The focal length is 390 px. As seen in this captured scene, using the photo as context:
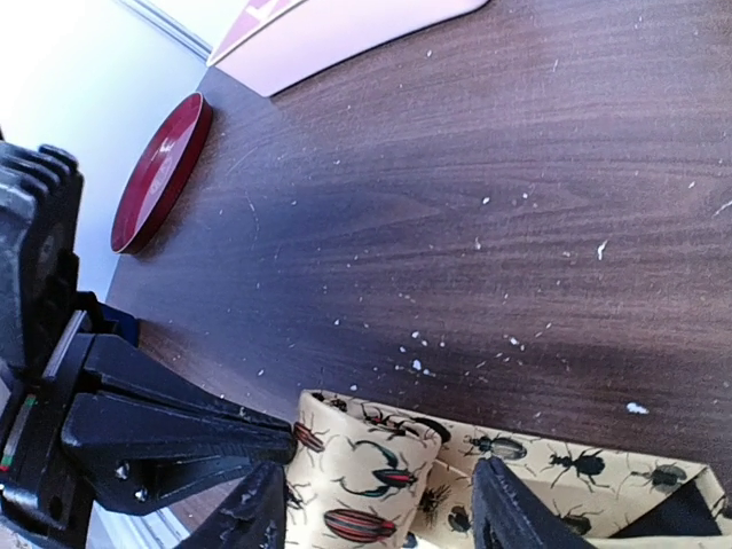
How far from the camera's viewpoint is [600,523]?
4.19 inches

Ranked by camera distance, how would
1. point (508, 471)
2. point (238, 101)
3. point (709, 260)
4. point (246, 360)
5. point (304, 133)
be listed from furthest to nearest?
1. point (238, 101)
2. point (304, 133)
3. point (246, 360)
4. point (709, 260)
5. point (508, 471)

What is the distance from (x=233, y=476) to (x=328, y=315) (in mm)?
120

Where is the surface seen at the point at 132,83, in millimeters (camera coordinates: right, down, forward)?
(-479, -389, 630)

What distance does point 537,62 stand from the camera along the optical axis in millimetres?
201

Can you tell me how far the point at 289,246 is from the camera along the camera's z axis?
0.283 metres

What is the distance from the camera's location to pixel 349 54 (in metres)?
0.323

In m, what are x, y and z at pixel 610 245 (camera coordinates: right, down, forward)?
(0.106, -0.012, 0.146)

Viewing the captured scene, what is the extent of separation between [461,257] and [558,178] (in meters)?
0.064

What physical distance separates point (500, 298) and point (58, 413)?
182 mm

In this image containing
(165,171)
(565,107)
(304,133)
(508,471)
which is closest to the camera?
(508,471)

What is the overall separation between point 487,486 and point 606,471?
2.85 inches

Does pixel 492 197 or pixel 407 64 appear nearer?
pixel 492 197

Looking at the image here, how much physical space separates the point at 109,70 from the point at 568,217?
0.834 m

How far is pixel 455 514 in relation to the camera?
140mm

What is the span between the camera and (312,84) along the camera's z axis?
36.2cm

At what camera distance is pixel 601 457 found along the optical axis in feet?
0.386

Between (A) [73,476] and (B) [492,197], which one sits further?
(B) [492,197]

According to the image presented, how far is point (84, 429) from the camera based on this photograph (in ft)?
0.300

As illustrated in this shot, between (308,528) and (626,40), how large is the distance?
28.9cm

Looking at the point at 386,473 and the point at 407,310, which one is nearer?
the point at 386,473

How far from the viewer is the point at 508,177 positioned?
0.190m

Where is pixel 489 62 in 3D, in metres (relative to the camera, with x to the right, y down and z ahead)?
(0.083, -0.142, 0.225)
